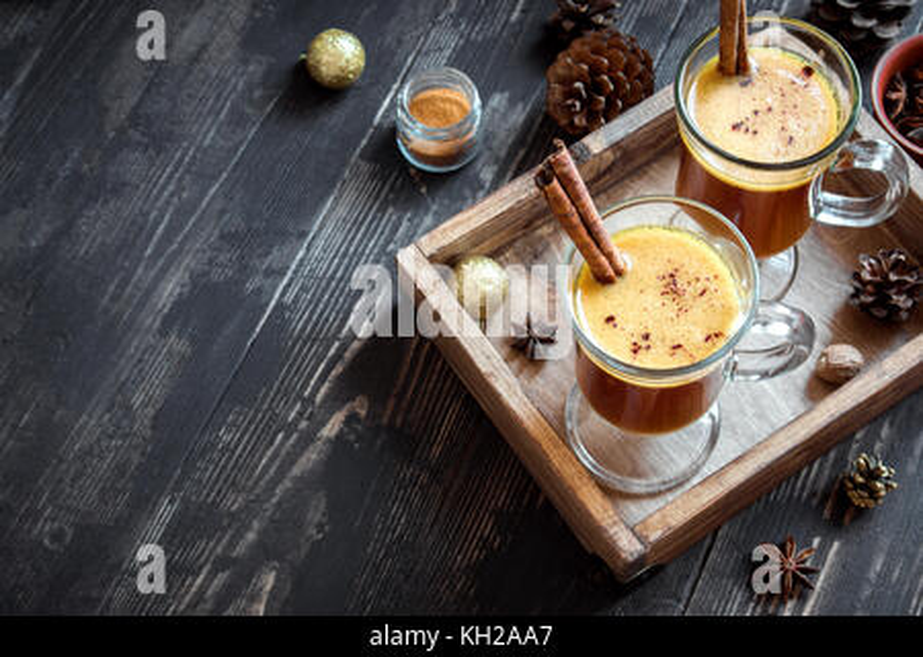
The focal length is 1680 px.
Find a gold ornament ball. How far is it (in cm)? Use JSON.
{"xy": [480, 284], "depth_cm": 82.8}
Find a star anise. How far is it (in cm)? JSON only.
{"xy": [790, 565], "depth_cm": 83.4}
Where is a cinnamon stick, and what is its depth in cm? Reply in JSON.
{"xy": [585, 204], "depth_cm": 72.6}
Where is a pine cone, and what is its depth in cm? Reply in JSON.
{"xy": [597, 81], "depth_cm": 87.5}
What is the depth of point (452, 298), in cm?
80.8
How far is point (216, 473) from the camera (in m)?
0.865
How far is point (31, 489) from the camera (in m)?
0.867
